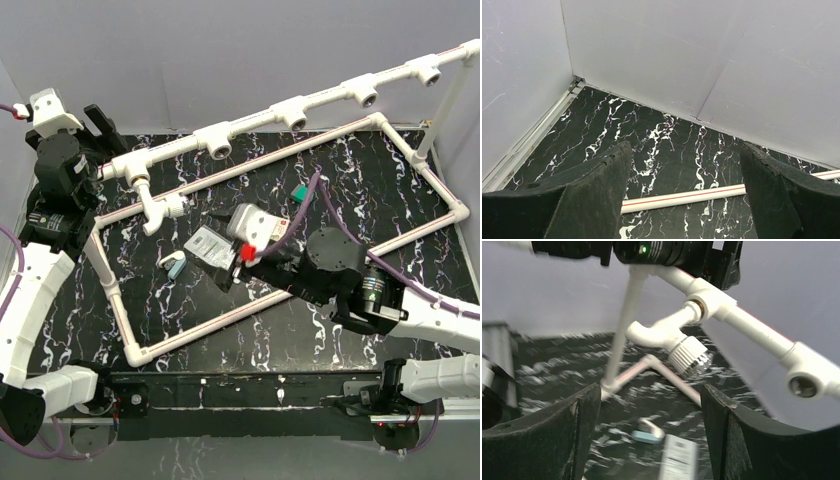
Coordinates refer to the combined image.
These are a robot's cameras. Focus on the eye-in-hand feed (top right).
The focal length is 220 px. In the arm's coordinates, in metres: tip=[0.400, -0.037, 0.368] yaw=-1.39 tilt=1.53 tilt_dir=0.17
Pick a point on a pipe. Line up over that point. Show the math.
Pipe: at (680, 197)
Where the gripper would land: (636, 235)
Gap right in the image ≈ 0.085 m
Gap up in the image ≈ 0.080 m
Image right, in the arm's axes = (cos(yaw), sin(yaw)) = (cos(-1.39), sin(-1.39)) = (0.180, -0.984)
Image up, in the arm's axes = (-sin(yaw), cos(yaw)) = (0.984, 0.180)
Move = gap right · image right + gap up · image up = 0.085 · (0.180, -0.984) + 0.080 · (0.984, 0.180) = (0.094, -0.069) m
New position = tip + move = (0.400, -0.037) + (0.094, -0.069) = (0.494, -0.106) m
Distance to move = √(0.094² + (-0.069)²) = 0.117 m
Lined up before the move (within 0.02 m)? 0.117 ≥ 0.02, so no
